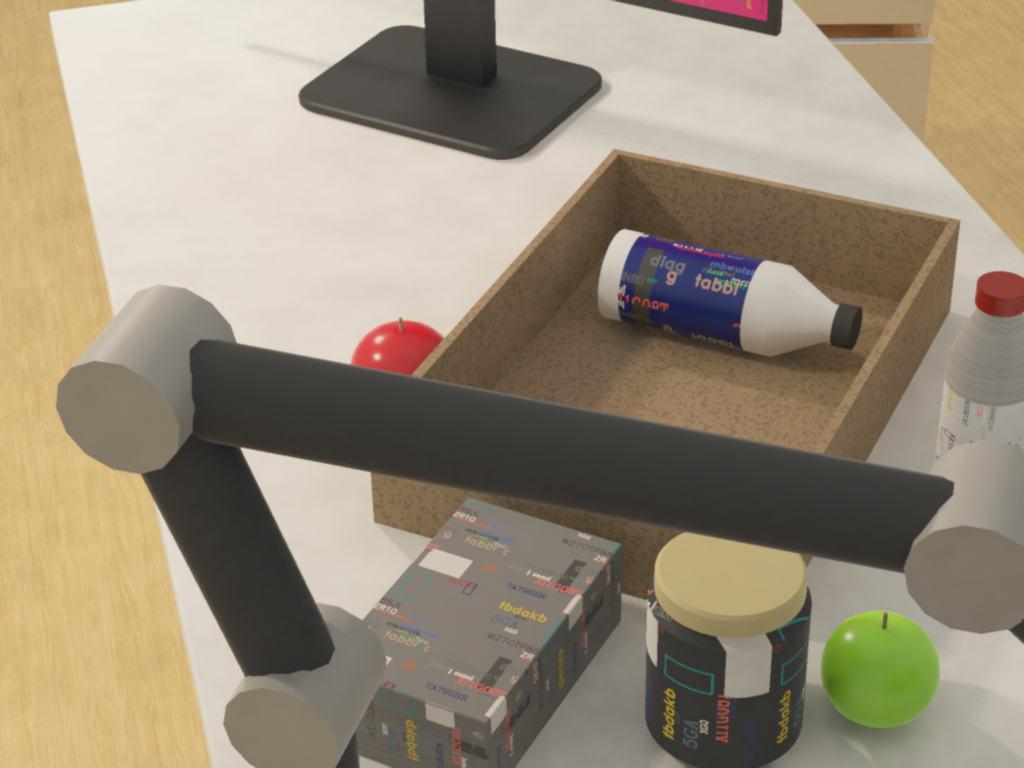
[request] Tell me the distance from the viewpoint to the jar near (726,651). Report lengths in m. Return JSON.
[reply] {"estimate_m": 1.10}
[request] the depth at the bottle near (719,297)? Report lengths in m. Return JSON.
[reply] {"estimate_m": 1.45}
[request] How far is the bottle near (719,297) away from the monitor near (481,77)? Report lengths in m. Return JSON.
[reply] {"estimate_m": 0.44}
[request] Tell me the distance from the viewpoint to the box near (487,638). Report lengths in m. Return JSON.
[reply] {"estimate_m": 1.16}
